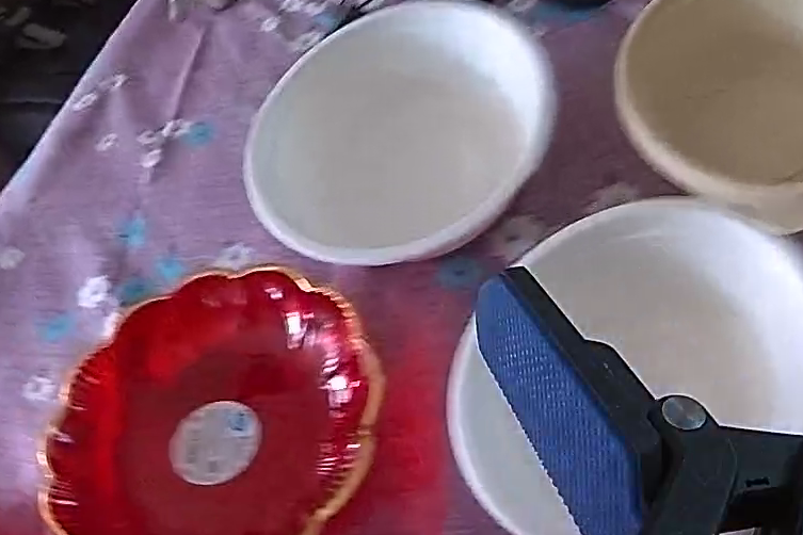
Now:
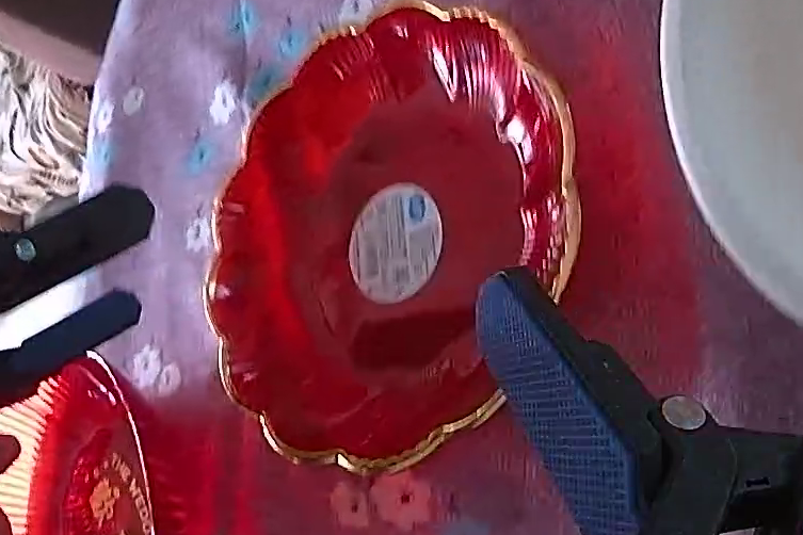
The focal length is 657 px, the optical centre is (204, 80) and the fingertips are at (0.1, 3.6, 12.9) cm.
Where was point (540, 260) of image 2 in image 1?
[331, 479]
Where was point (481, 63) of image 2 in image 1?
[323, 330]
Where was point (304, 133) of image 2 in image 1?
[162, 339]
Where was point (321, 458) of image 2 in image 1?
out of view
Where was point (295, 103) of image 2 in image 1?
[162, 314]
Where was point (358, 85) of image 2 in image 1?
[220, 317]
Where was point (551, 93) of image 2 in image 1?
[372, 366]
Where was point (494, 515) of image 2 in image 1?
out of view
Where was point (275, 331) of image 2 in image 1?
[99, 481]
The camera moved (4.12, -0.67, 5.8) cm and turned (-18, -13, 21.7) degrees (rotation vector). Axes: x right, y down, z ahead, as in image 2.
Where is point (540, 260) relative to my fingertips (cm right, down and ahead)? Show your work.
Match in image 1: (331, 479)
Lens distortion: too large to triangulate
Depth: about 16.2 cm
Right of the camera: about 9.4 cm
Down from the camera: about 5.0 cm
Offset = (right, down, depth) - fingertips = (9.4, 5.0, 16.2) - (0.1, 3.6, 12.9) = (9.3, 1.4, 3.3) cm
If I closed now, would that point be between the fingertips? no
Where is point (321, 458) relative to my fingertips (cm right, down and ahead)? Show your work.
Match in image 1: out of view, so can't triangulate
Depth: about 18.6 cm
Right of the camera: about 3.8 cm
Down from the camera: about 12.3 cm
Offset = (right, down, depth) - fingertips = (3.8, 12.3, 18.6) - (0.1, 3.6, 12.9) = (3.7, 8.7, 5.7) cm
If I closed now, would that point be between the fingertips? no
